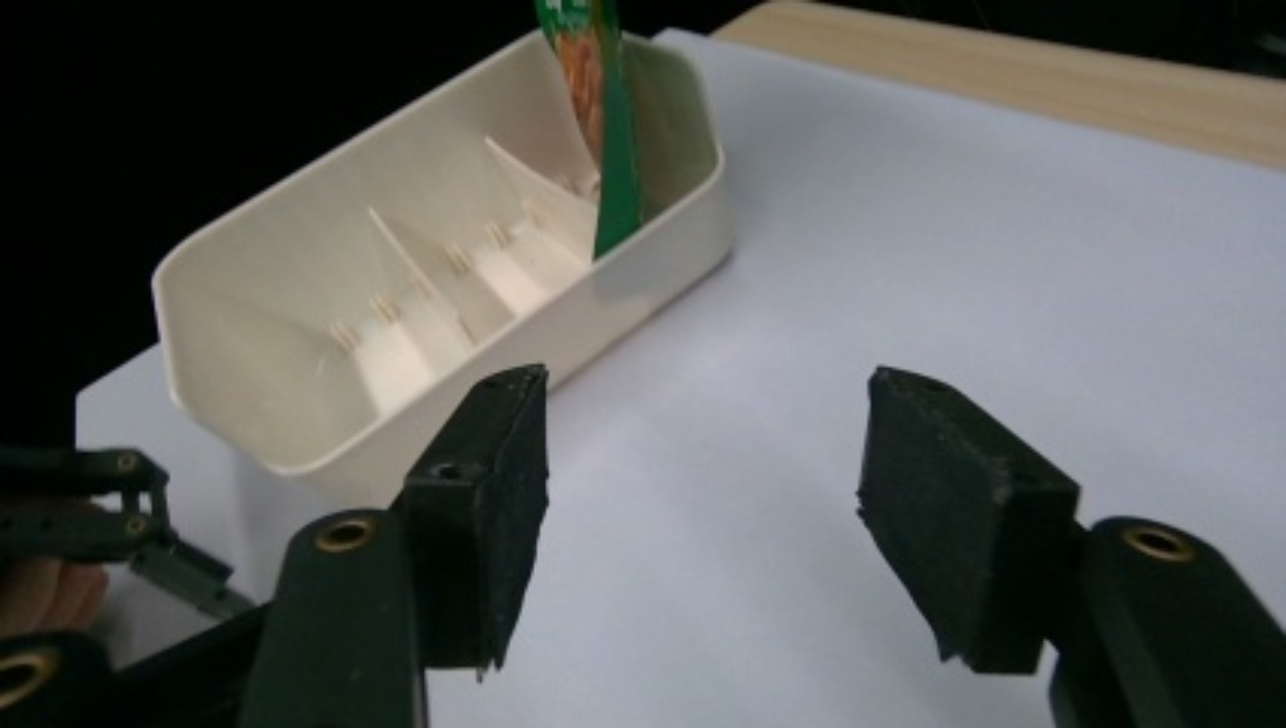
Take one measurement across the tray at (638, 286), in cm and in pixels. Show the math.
Physical size ~ 23.5 cm
Opposite edges: (200, 421), (712, 113)
Size in pixels = sqrt((712 - 200)**2 + (421 - 113)**2) = 598 px
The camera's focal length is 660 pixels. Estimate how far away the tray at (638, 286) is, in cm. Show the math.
Distance from the camera = focal length * physical size / size in pixels = 660 * 23.5 / 598 = 25.9 cm
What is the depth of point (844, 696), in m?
0.183
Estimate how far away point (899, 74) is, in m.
0.426
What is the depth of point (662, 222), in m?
0.270
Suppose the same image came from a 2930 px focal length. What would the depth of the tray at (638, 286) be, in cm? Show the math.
Distance from the camera = focal length * physical size / size in pixels = 2930 * 23.5 / 598 = 115.1 cm
